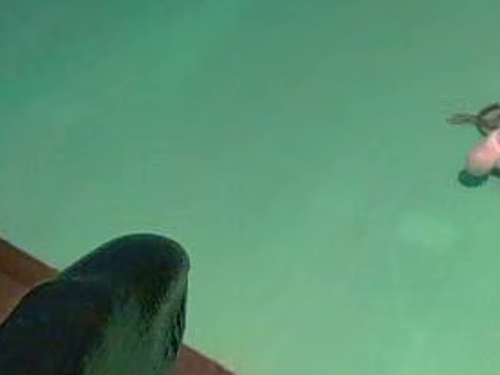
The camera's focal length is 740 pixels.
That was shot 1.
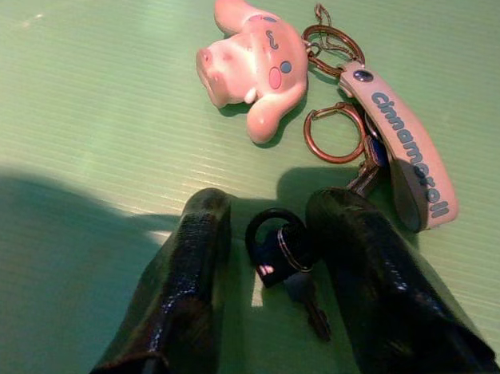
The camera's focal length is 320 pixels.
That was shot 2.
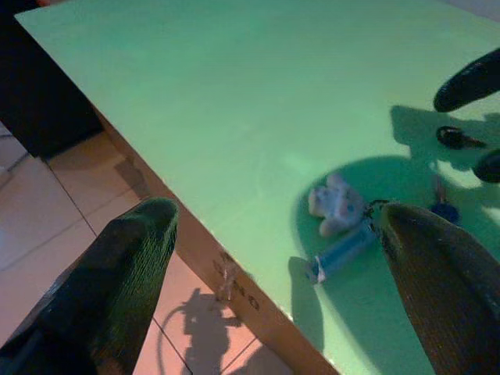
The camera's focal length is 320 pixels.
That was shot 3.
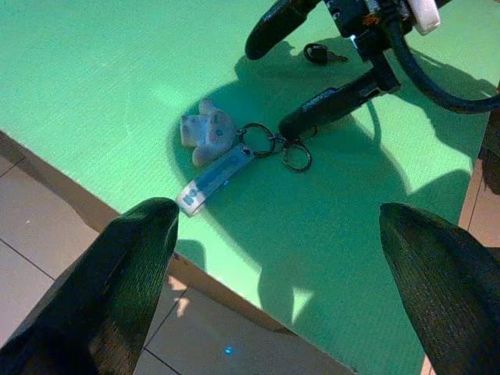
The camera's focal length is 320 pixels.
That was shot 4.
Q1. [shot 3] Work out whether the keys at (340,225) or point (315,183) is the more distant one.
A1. Point (315,183).

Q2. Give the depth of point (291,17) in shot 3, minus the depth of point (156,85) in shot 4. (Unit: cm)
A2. 16.1cm.

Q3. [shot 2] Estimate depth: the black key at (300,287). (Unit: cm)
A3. 9.4cm.

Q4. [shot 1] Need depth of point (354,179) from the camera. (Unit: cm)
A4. 33.4cm.

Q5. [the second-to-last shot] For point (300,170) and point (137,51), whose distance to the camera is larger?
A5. Point (137,51).

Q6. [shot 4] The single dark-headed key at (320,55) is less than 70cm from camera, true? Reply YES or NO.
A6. YES.

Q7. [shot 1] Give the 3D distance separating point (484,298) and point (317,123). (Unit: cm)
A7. 12.7cm.

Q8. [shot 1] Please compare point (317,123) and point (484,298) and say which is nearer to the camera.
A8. Point (484,298).

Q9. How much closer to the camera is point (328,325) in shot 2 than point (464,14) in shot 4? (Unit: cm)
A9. 28.1cm.

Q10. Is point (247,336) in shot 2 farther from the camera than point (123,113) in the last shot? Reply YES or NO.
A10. NO.

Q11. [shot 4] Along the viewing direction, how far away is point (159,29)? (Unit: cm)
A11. 27.6cm.

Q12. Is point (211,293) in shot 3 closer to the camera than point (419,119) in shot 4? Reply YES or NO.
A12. NO.

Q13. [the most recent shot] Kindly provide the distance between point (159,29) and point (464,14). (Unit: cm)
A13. 35.2cm.

